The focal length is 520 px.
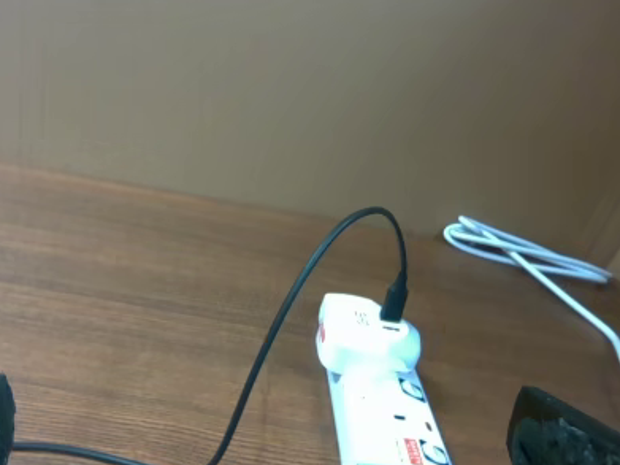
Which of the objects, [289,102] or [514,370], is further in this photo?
[289,102]

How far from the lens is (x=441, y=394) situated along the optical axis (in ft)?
1.316

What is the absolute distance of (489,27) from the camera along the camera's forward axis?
1.837ft

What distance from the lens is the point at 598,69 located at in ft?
1.949

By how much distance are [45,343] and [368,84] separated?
16.40 inches

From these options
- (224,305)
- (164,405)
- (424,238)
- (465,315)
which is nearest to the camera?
(164,405)

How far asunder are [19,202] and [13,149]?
10.7cm

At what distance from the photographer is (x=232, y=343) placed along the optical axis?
0.389 metres

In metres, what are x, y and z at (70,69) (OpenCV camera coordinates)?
(-0.258, -0.176, 0.528)

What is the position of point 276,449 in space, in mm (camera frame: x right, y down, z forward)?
(-21, 132, 315)

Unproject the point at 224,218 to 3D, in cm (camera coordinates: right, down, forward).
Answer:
(-9.7, -1.6, 57.0)

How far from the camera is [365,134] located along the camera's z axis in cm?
60.0

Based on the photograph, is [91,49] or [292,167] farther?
[292,167]

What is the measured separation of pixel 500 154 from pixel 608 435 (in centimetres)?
59.4

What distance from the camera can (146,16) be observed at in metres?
0.513

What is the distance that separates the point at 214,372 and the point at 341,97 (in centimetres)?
34.7

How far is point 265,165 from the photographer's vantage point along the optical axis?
0.605 metres

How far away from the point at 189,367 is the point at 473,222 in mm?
420

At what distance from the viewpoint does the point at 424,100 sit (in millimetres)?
590

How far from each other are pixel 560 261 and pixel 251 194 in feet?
1.243

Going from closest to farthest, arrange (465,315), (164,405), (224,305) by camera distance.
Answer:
1. (164,405)
2. (224,305)
3. (465,315)

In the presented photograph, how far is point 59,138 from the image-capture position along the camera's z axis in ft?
1.840
